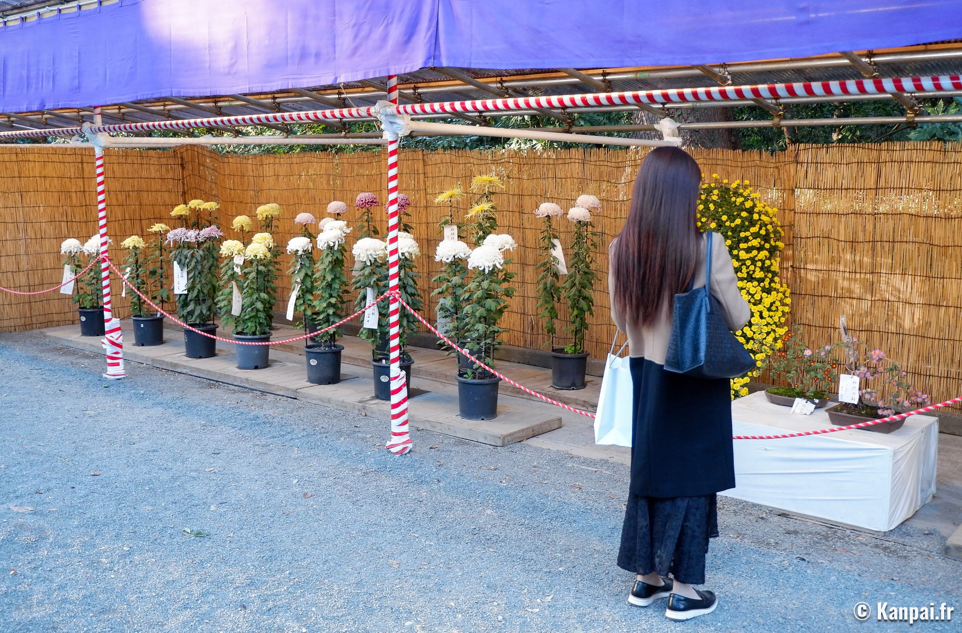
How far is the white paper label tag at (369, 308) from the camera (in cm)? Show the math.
Endpoints: (371, 287), (369, 329)
Actual size ≈ 31.2 cm
Size in pixels = √((371 − 369)² + (329 − 287)²) = 42 px
Focal length ≈ 830 px
Distance from the camera = focal length × actual size / size in pixels = 830 × 31.2 / 42 = 616.6 cm
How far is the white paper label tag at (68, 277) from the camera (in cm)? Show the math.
Endpoints: (71, 265), (65, 294)
Actual size ≈ 33.7 cm
Size in pixels = √((71 − 65)² + (294 − 265)²) = 30 px
Distance from the camera = focal length × actual size / size in pixels = 830 × 33.7 / 30 = 932.4 cm
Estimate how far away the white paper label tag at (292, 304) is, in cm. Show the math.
Endpoints: (296, 282), (288, 320)
Actual size ≈ 33.2 cm
Size in pixels = √((296 − 288)² + (320 − 282)²) = 39 px
Distance from the camera = focal length × actual size / size in pixels = 830 × 33.2 / 39 = 706.6 cm
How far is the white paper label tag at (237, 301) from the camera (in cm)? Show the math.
Endpoints: (235, 282), (233, 315)
Actual size ≈ 29.9 cm
Size in pixels = √((235 − 233)² + (315 − 282)²) = 33 px
Distance from the camera = focal length × actual size / size in pixels = 830 × 29.9 / 33 = 752.0 cm
